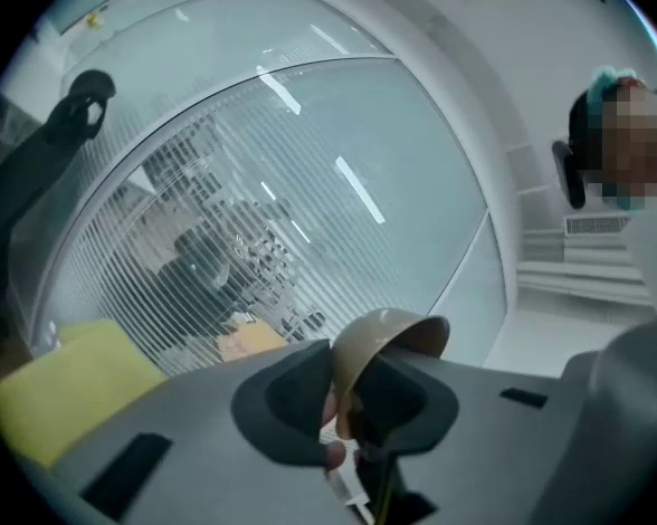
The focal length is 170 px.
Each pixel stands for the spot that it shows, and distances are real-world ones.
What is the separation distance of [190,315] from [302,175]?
468mm

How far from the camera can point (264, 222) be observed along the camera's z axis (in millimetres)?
402

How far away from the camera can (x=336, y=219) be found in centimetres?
46.3

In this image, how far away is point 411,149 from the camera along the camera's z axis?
54.4 cm

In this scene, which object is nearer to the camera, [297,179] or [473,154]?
[297,179]

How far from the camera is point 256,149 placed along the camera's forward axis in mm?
377

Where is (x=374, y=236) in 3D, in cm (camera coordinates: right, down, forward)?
(14.4, -8.2, 50.7)

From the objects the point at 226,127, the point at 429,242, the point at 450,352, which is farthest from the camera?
the point at 450,352

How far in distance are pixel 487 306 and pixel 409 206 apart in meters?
0.925

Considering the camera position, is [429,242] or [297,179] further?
[429,242]

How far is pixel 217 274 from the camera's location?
377 mm

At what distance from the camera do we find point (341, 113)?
44.2 centimetres

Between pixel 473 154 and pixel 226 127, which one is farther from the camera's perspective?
pixel 473 154

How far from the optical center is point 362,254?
1.629ft

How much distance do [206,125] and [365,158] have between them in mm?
479

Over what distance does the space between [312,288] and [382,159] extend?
484 millimetres

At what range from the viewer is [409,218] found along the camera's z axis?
55.0 centimetres

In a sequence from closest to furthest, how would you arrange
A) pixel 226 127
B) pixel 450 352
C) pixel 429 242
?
1. pixel 226 127
2. pixel 429 242
3. pixel 450 352

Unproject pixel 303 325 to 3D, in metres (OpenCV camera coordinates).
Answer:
(-0.071, 0.176, 0.452)

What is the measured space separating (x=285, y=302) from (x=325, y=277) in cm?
12.7

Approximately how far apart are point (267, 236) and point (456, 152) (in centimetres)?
99.6

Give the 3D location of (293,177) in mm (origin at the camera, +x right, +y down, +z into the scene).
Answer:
(-95, -226, 415)

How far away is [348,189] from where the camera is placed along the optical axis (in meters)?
0.469
